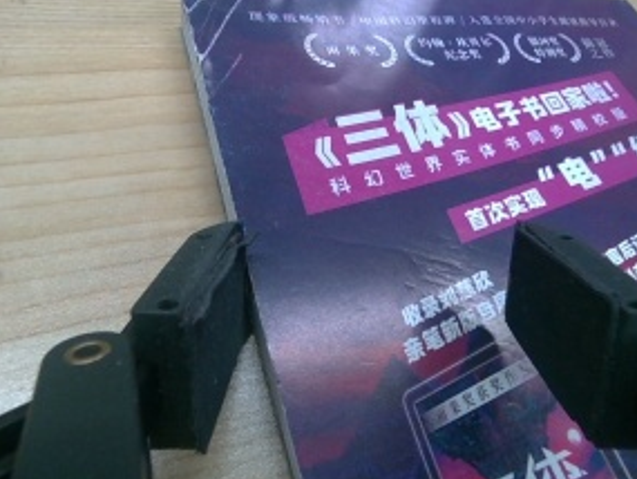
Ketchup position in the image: Not in view.
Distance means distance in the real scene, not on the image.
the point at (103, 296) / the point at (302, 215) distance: 1.9 inches.
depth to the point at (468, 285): 4.4 inches.
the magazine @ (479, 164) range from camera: 5.2 inches.
